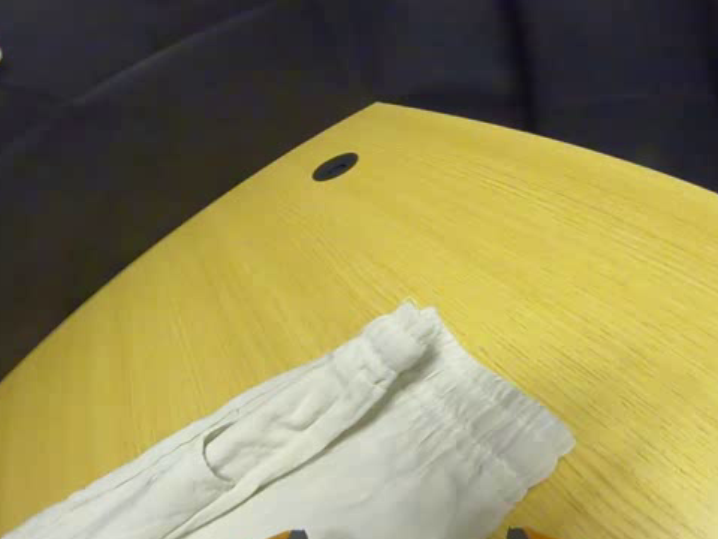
Estimate depth: the elastic waist at pixel (x=471, y=419). (Unit: inches) 8.0 inches
Quick one: depth of the bare wooden table at pixel (x=634, y=292) (inches)? 9.2 inches
How far does the camera sit from the spot at (x=250, y=38) (inches)? 20.6 inches
What's the z-distance of the spot at (x=17, y=231) from the camera (inches)? 18.8 inches
What's the depth to the spot at (x=12, y=437) (inches)? 16.0 inches
How far off is the spot at (x=415, y=48) from whoever took this picture (inches)? 23.7 inches
Tell me the distance between the camera and the spot at (x=184, y=428). (Unit: inches) 11.5 inches
